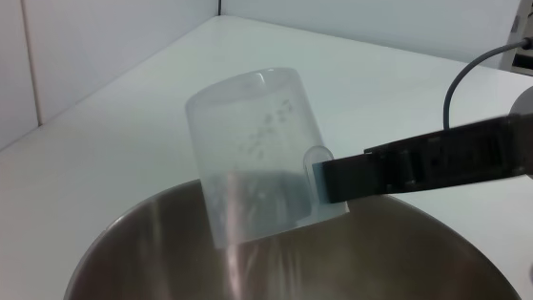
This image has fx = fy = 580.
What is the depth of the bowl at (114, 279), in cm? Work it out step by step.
Real size ≈ 21.9 cm
Edge pixels: (71, 281), (507, 281)
Size in pixels = 507 − 71 = 436 px
Distance = focal length × real size / size in pixels = 580 × 21.9 / 436 = 29.1 cm
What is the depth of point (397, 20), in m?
0.777
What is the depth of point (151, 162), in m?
0.535
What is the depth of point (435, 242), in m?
0.336
